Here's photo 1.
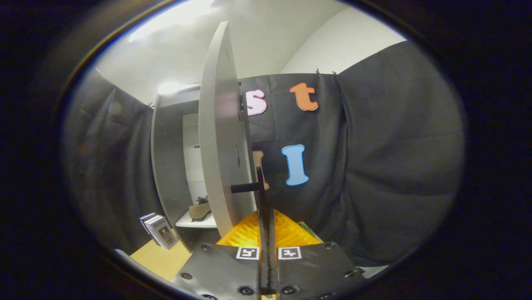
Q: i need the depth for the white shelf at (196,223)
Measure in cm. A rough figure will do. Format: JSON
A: {"answer_cm": 43}
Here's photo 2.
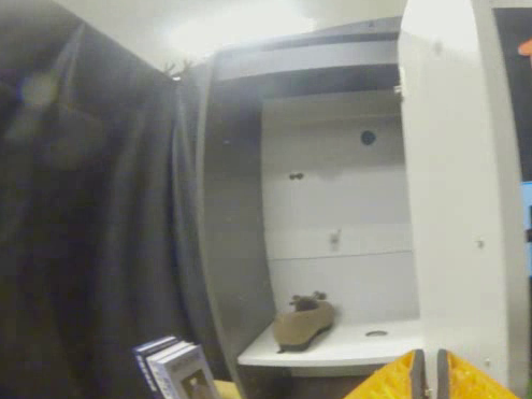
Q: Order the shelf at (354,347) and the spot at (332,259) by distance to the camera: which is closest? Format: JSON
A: {"answer": "shelf at (354,347)"}
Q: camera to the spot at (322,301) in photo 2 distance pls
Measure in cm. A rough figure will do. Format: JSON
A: {"answer_cm": 71}
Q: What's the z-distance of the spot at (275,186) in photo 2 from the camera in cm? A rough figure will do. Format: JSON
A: {"answer_cm": 89}
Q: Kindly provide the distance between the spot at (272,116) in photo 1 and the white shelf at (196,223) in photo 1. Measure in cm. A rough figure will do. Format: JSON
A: {"answer_cm": 89}
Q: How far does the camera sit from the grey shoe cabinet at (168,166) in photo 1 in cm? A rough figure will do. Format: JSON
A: {"answer_cm": 48}
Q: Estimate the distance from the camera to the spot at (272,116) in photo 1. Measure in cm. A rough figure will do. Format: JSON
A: {"answer_cm": 96}
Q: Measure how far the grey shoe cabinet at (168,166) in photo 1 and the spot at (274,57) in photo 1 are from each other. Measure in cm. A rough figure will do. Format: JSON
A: {"answer_cm": 240}
